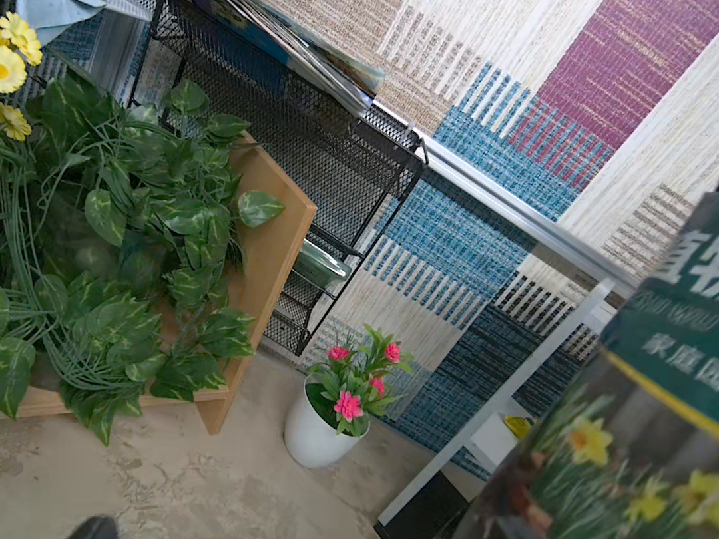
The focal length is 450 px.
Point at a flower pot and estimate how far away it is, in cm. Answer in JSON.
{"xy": [317, 445], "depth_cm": 55.5}
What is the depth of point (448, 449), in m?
0.490
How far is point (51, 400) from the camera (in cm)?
38.2
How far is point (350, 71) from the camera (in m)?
0.421
